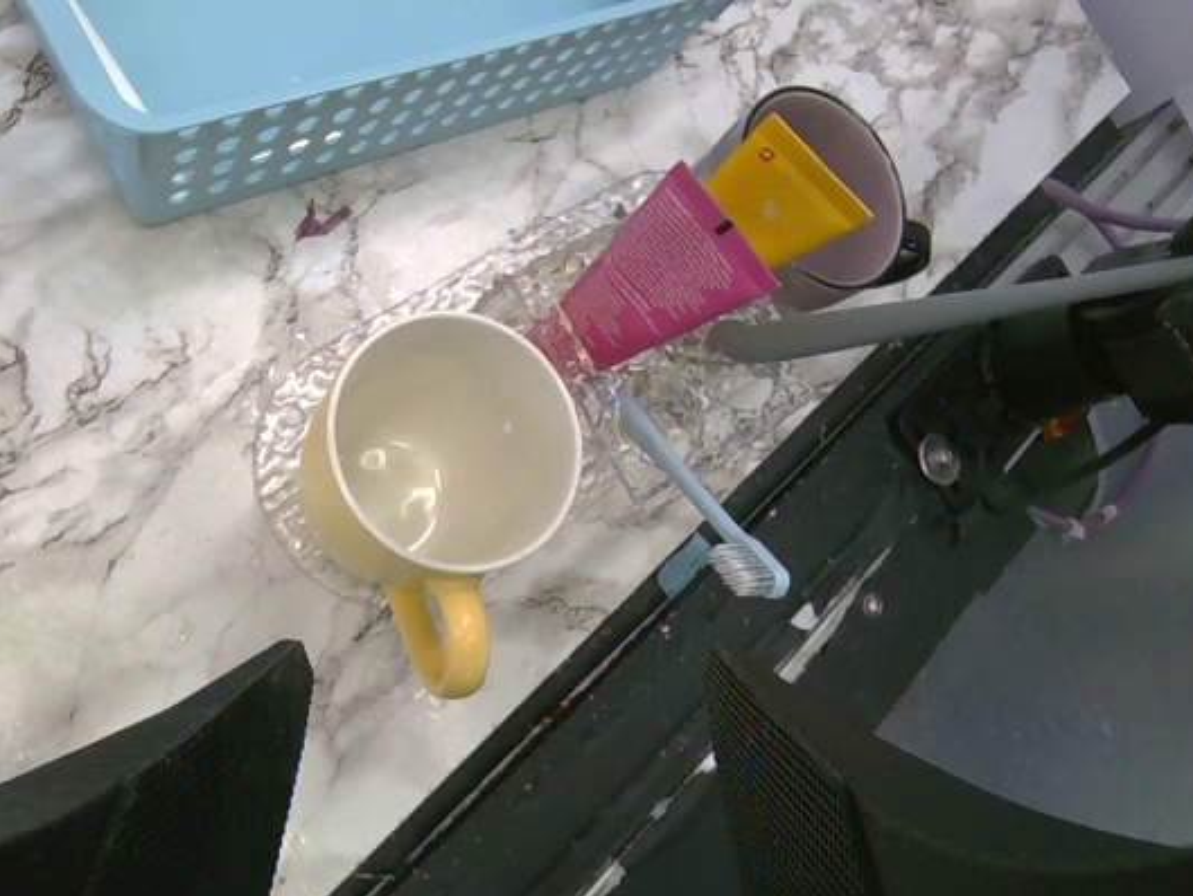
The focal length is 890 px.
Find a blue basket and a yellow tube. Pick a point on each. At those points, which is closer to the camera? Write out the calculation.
Blue basket: pixel (165, 80), depth: about 34.3 cm
Yellow tube: pixel (781, 197), depth: about 28.7 cm
Compare the depths: 28.7 < 34.3
Closer to the camera: yellow tube
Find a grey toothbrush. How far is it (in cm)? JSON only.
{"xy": [747, 565], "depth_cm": 25.9}
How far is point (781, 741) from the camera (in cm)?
10.3
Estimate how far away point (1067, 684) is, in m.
0.519
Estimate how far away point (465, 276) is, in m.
0.390
